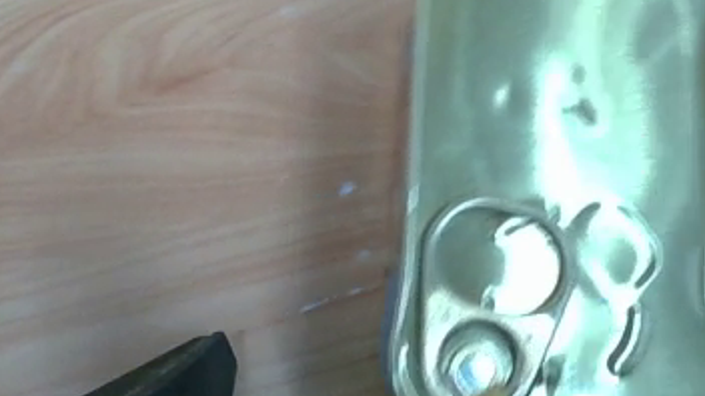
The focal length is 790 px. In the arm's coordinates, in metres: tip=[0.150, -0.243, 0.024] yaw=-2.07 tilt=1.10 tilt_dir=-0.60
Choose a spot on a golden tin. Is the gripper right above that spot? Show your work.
Golden tin: pixel (565, 331)
Going straight down, the gripper lands at: (456, 370)
Offset right in the picture ≈ 0.008 m
Offset up in the picture ≈ 0.002 m
Picture right, in the arm's axes = (cos(yaw), sin(yaw)) = (cos(-2.07), sin(-2.07)) = (-0.479, -0.878)
Picture up, in the arm's axes = (-sin(yaw), cos(yaw)) = (0.878, -0.479)
Move = offset right × picture right + offset up × picture up = 0.008 × (-0.479, -0.878) + 0.002 × (0.878, -0.479) = (-0.002, -0.008) m
Goal = tip + move = (0.150, -0.243) + (-0.002, -0.008) = (0.148, -0.251) m
Distance to move = √((-0.002)² + (-0.008)²) = 0.008 m
Lined up (within 0.02 m)? 0.008 < 0.02, so yes
